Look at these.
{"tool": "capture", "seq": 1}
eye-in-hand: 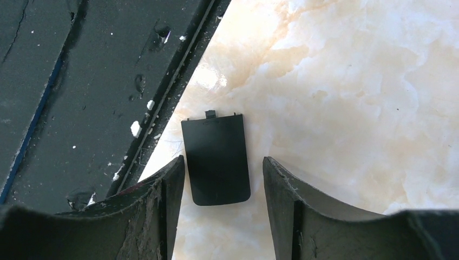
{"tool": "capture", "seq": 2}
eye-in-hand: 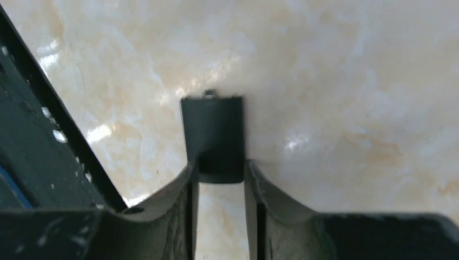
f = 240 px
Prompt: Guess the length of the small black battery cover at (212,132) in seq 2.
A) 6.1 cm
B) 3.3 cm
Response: A

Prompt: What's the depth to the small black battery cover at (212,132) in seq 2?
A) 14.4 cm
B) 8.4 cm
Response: A

